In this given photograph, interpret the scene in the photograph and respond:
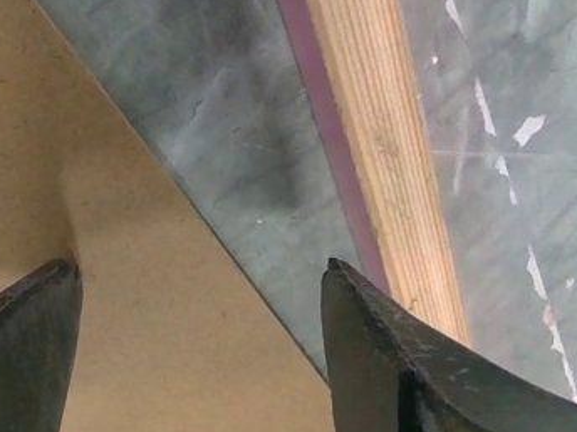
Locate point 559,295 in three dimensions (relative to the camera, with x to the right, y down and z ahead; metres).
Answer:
(0.078, 0.023, 0.218)

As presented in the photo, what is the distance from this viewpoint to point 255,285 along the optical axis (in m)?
0.174

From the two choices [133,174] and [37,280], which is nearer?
[37,280]

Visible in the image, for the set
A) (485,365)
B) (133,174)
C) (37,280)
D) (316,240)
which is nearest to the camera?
(485,365)

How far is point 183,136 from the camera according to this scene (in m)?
0.144

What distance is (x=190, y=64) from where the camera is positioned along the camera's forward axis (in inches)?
5.37

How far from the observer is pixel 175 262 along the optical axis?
0.524ft

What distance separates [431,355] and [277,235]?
77 mm

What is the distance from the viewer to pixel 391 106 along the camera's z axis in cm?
15.9

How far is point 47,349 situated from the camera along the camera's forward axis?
12.1cm

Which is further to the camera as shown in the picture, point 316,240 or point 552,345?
point 552,345

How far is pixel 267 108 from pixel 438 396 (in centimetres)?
8.2

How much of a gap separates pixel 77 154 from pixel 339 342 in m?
0.061

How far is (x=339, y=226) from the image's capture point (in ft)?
0.568

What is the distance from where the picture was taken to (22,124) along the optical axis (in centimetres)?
12.9

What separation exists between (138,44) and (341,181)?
5.8cm

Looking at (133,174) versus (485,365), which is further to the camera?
(133,174)

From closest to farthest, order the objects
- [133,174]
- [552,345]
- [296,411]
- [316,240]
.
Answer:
1. [133,174]
2. [316,240]
3. [296,411]
4. [552,345]

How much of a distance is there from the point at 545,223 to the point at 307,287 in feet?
0.221

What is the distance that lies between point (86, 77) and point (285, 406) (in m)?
0.110

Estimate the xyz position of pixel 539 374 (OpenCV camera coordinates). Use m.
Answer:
(0.078, 0.050, 0.237)

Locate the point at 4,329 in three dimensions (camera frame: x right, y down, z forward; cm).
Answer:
(-4.0, 1.6, 9.9)

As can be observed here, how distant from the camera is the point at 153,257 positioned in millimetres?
156
